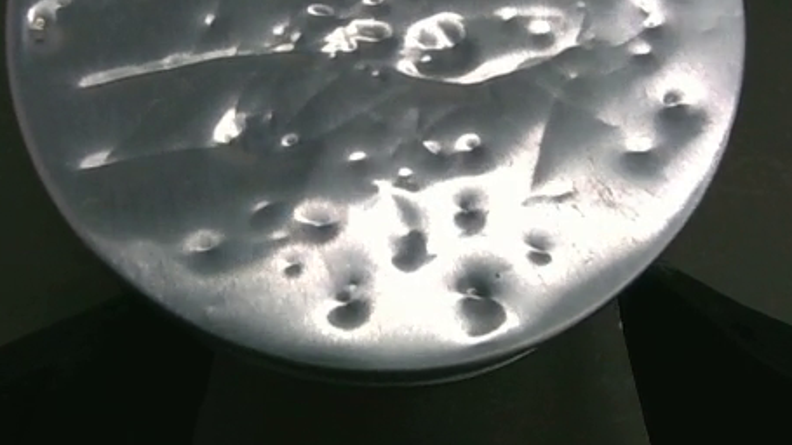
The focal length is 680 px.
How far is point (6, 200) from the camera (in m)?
0.17
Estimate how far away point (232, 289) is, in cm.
7.9
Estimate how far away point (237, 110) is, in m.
0.08
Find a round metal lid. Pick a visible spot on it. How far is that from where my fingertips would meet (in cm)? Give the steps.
Where the fingertips would meet: pixel (418, 269), depth ≈ 14.9 cm
Round metal lid: pixel (376, 37), depth ≈ 8.5 cm
Ahead = object depth - fingertip depth = 8.5 - 14.9 = -6.4 cm
Right of the fingertips ≈ -0.6 cm
Down from the fingertips ≈ -3.7 cm
Straight-line distance = √(ahead² + right² + down²) = √((-6.4)² + (-0.6)² + (-3.7)²) = 7.4 cm
